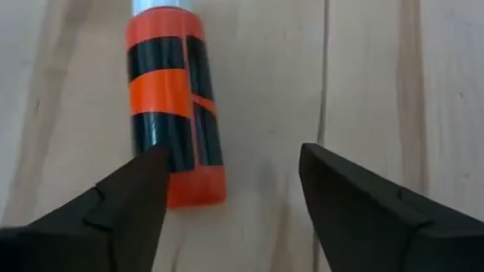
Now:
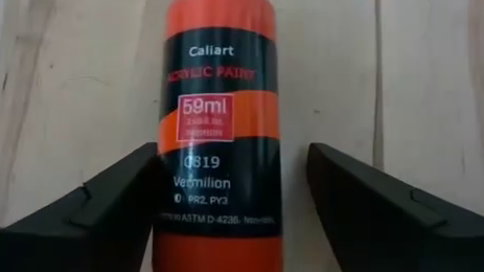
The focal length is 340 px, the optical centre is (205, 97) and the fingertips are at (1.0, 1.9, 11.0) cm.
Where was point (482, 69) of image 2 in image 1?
[406, 96]
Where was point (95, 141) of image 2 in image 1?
[101, 152]
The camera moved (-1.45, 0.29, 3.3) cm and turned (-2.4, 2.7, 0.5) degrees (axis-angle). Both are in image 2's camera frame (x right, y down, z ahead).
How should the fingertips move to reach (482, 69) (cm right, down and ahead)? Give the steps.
Match in image 1: (406, 96)
Lens distortion: small
Corrected for the turn = (406, 96) rotated by (2.4, -2.7, -0.5) degrees = (385, 80)
Disparity in x = 385 − 482 = -97 px
Pixels from centre = 385 − 205 = 180 px
Depth = (focal length × move right − pixels from centre × move ahead) ÷ disparity = (340 × (-1.45) − 180 × 3.3) ÷ (-97) = (-493 − 594) ÷ (-97) = -1087 ÷ (-97) = 11.2 cm
Right of the camera ≈ 9.3 cm
Down from the camera ≈ -0.9 cm
Offset = (right, down, depth) − fingertips = (9.3, -0.9, 11.2) − (1.0, 1.9, 11.0) = (8.3, -2.8, 0.2) cm
Between the fingers? no
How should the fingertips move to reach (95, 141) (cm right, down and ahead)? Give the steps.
Match in image 1: (101, 152)
Lens distortion: small, but the parallax is too slight for a reliable depth
Estimated depth ≈ 10.6 cm
Right of the camera = (x − centre x) × depth ÷ focal length = (95 − 205) × 10.6 ÷ 340 = -3.4 cm
Down from the camera = (y − centre y) × depth ÷ focal length = (141 − 97) × 10.6 ÷ 340 = 1.4 cm
Offset = (right, down, depth) − fingertips = (-3.4, 1.4, 10.6) − (1.0, 1.9, 11.0) = (-4.4, -0.5, -0.4) cm
Between the fingers? maybe
